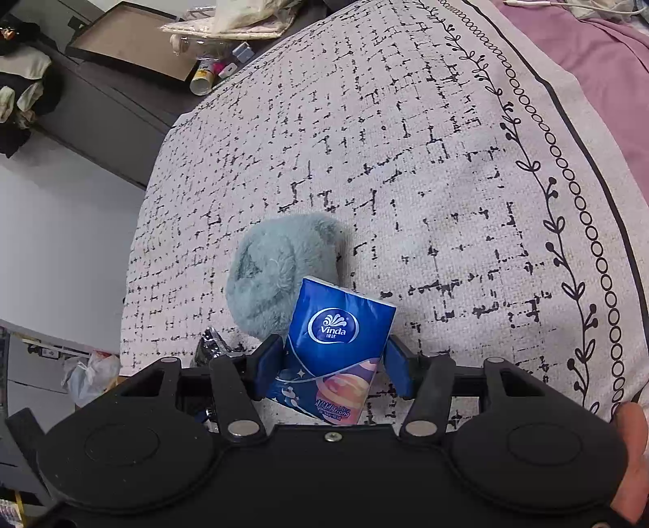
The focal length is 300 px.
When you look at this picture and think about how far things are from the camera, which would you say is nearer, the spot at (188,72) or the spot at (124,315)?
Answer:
The spot at (124,315)
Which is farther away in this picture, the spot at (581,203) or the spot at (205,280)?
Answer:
The spot at (205,280)
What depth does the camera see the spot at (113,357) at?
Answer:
1096 millimeters
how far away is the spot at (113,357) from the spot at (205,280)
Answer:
1239 millimeters
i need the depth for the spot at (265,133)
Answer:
351 millimeters
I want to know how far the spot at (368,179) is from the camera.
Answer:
232 millimeters
